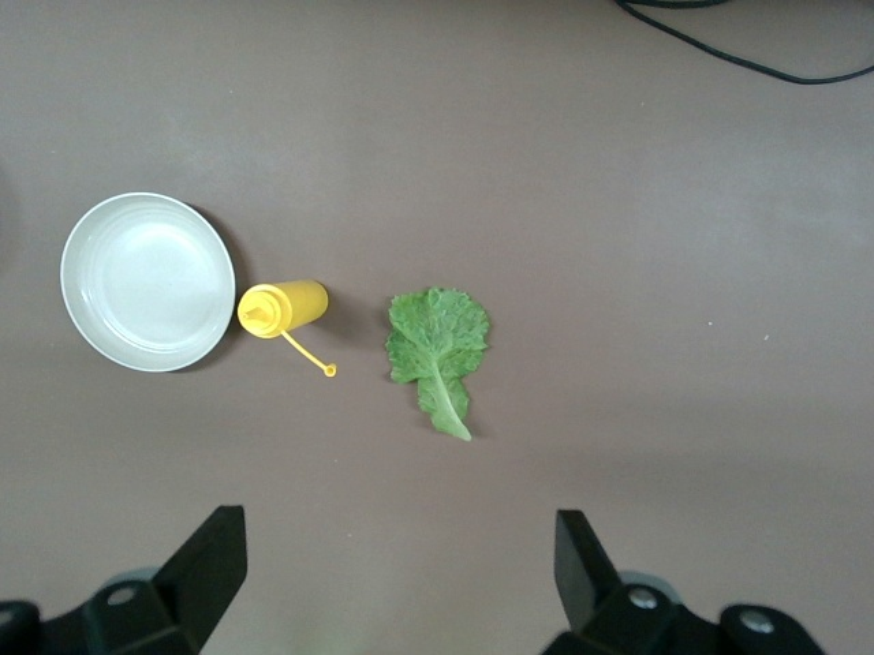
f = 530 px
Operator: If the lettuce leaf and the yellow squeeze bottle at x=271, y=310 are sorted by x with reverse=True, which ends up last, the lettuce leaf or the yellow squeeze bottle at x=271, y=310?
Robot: the yellow squeeze bottle
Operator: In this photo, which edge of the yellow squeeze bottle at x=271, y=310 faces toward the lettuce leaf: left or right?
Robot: right
